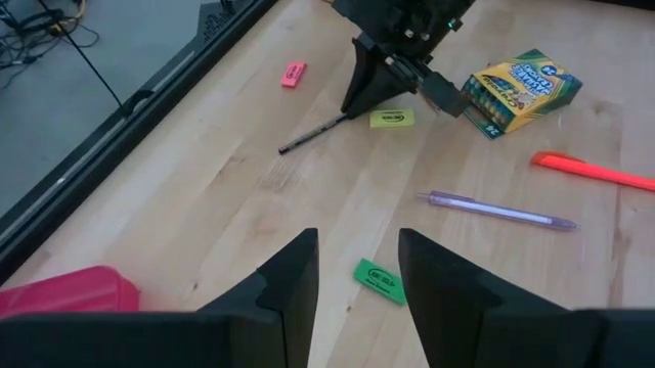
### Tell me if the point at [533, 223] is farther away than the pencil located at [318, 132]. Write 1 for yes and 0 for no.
0

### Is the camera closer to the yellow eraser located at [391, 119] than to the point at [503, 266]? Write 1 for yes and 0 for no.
0

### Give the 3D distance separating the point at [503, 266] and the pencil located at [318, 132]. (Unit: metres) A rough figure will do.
Straight line: 0.23 metres.

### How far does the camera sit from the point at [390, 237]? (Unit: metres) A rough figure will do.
Roughly 0.31 metres from the viewpoint.

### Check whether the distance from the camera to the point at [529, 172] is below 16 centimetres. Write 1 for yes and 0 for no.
0

